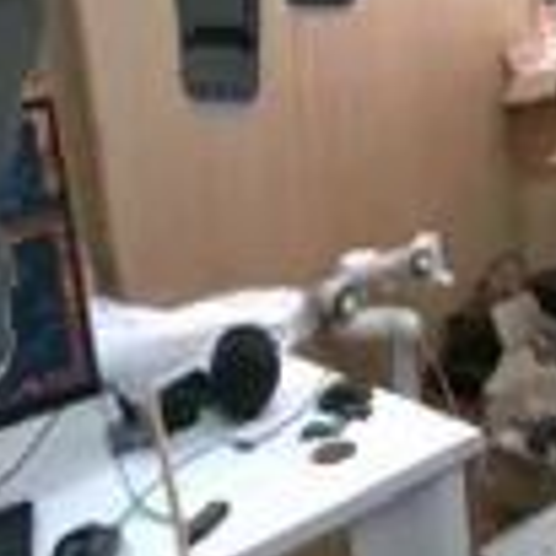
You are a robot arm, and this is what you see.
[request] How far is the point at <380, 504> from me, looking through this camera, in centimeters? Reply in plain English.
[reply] Around 83.5 cm.
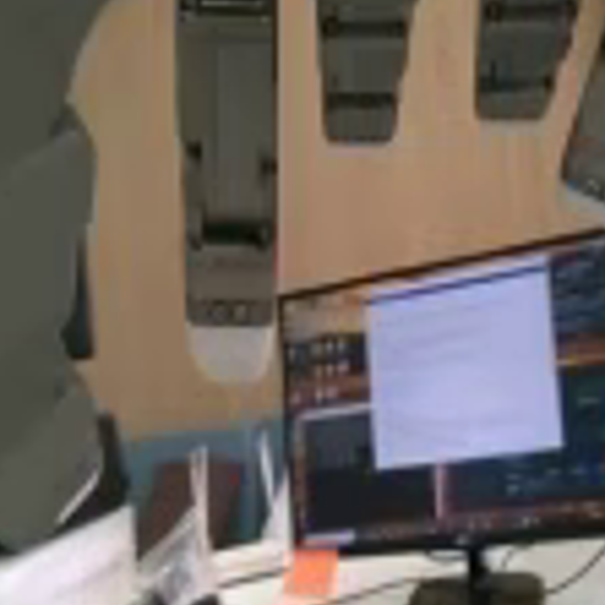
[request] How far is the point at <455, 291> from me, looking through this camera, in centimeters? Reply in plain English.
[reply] Around 110.8 cm.
